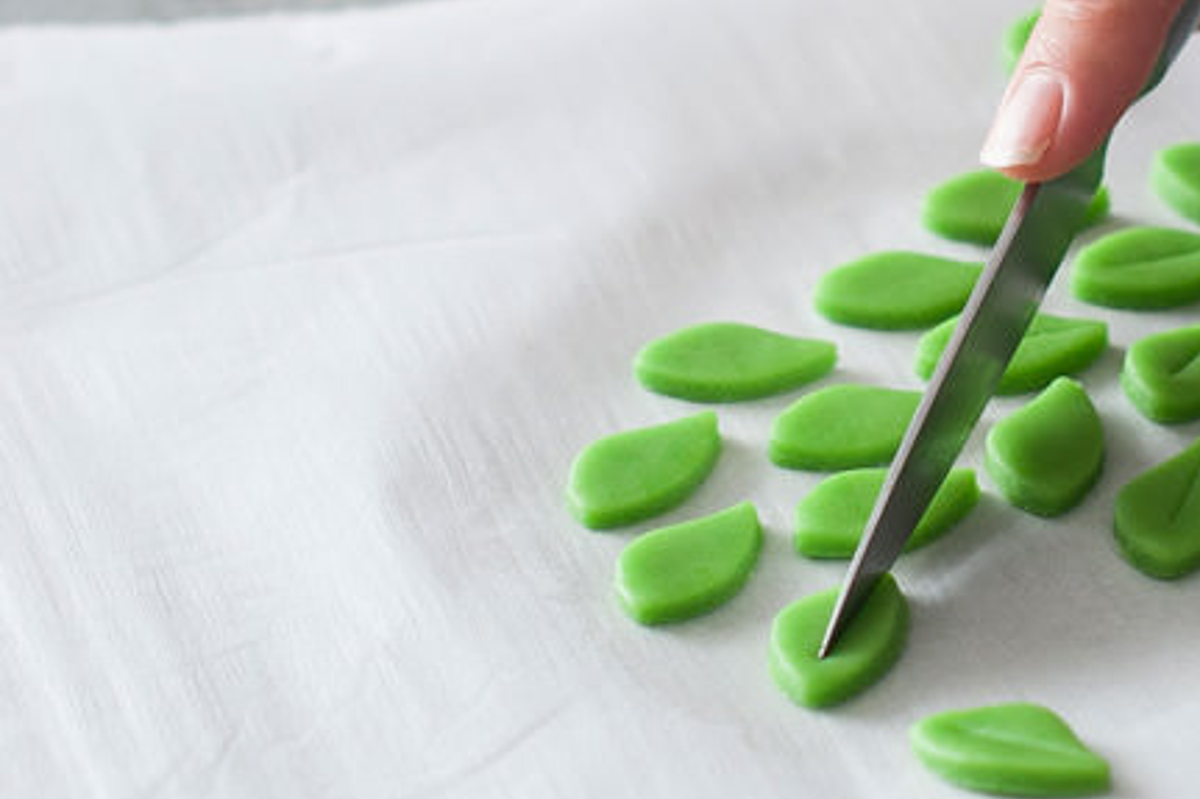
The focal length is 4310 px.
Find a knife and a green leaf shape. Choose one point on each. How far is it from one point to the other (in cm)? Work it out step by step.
Knife: at (1048, 235), depth ≈ 52.7 cm
Green leaf shape: at (1012, 753), depth ≈ 49.5 cm
Gap across the image ≈ 5.9 cm
Depth gap = 52.7 - 49.5 = 3.2 cm
Total distance = sqrt(gap across the image^2 + depth gap^2) = sqrt(5.9^2 + 3.2^2) = 6.7 cm
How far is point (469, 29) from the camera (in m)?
0.593
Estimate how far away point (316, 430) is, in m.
0.534
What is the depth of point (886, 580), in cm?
51.5
